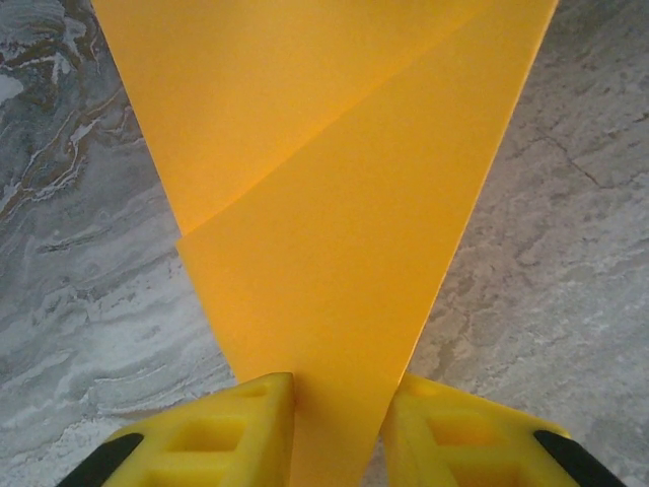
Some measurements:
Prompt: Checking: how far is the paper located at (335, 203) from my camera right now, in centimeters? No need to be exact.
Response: Maybe 10 centimeters.

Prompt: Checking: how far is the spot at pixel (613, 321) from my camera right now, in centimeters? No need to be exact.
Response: Maybe 10 centimeters.

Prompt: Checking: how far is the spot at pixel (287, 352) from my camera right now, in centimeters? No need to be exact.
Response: Maybe 10 centimeters.

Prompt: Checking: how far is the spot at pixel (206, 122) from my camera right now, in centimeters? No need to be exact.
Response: Maybe 11 centimeters.

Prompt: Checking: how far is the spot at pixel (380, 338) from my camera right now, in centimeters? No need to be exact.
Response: Maybe 9 centimeters.

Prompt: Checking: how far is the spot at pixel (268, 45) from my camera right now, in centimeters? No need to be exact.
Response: Maybe 11 centimeters.

